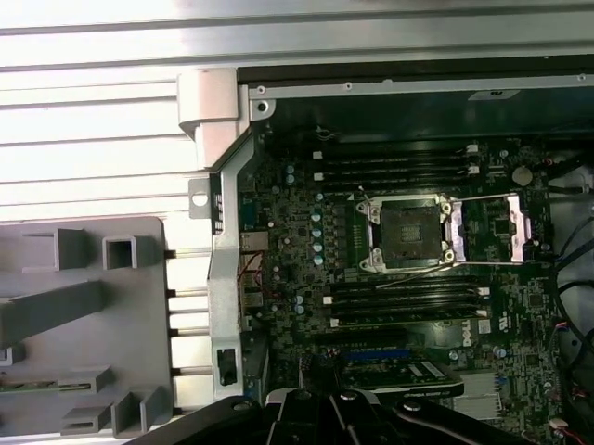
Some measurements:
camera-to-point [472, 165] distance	34.6 centimetres
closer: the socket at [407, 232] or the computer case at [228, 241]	the computer case
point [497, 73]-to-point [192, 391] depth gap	15.9 centimetres
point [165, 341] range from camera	36.6 centimetres
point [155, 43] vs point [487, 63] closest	point [487, 63]
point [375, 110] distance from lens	25.0 centimetres
